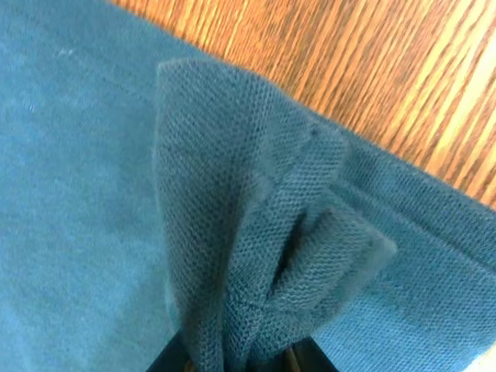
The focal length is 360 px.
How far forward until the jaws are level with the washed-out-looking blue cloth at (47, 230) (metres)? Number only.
0.051

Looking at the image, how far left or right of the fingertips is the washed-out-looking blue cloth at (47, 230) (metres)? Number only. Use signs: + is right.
-0.081

